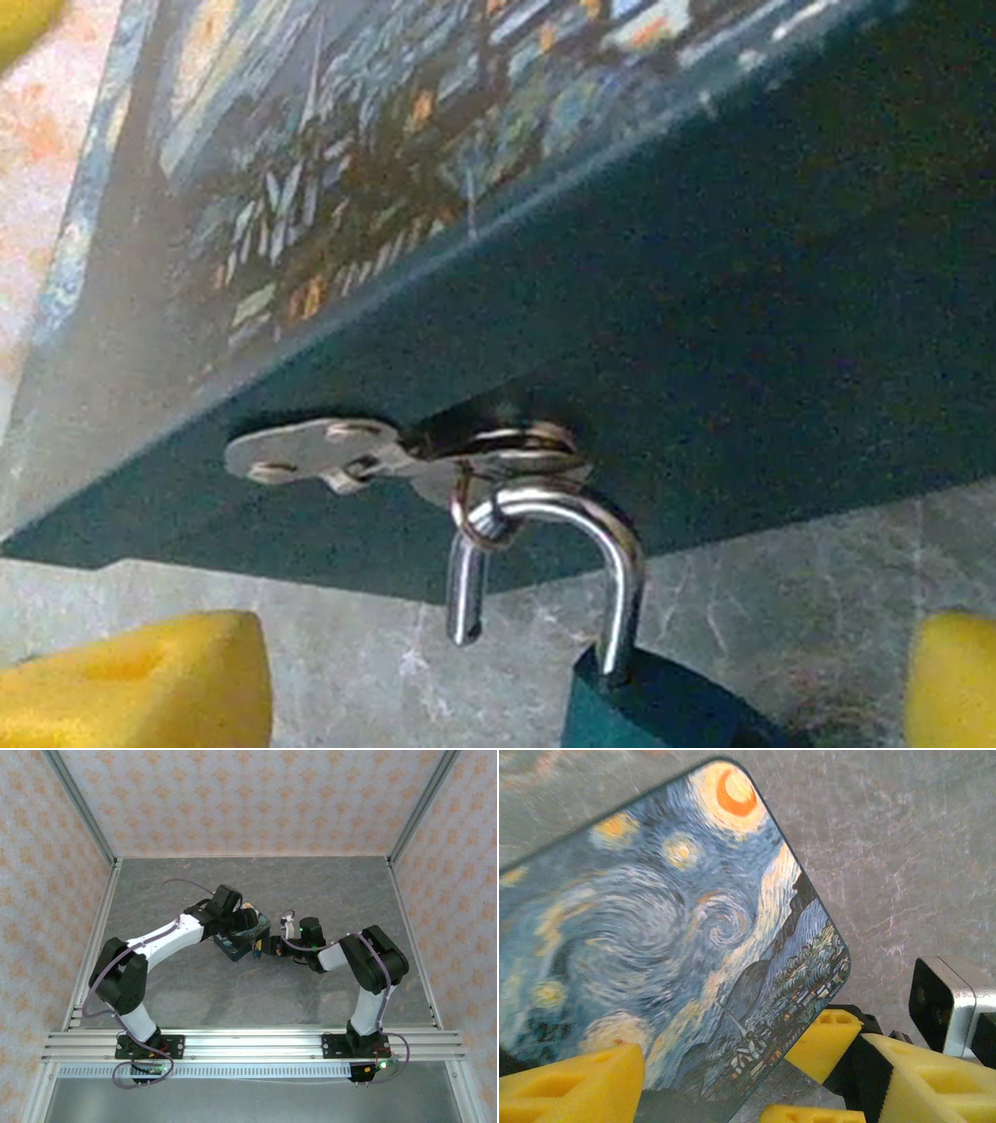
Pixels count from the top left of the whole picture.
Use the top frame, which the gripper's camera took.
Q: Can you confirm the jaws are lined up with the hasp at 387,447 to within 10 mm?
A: no
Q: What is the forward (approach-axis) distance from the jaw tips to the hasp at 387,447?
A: 11 mm
